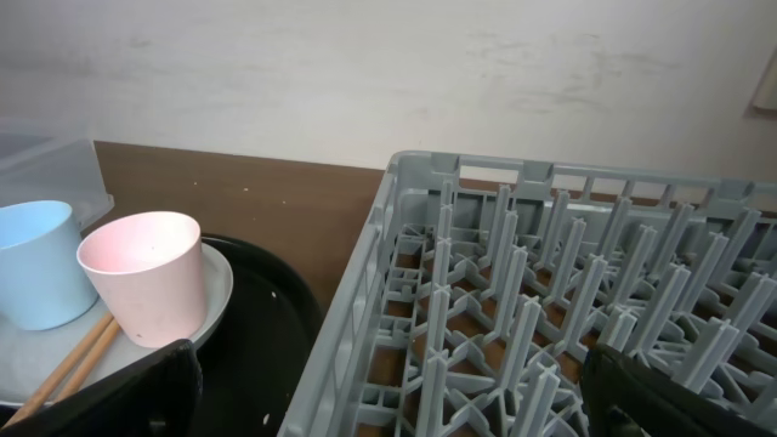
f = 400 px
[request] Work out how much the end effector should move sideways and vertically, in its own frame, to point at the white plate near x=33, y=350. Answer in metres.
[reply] left by 0.272, then down by 0.146
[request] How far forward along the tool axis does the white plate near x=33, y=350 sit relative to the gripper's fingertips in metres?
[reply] 0.157
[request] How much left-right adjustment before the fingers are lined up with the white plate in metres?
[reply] left by 0.272
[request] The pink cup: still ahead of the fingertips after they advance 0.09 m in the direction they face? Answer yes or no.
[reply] Yes.
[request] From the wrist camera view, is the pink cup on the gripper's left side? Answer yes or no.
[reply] Yes.
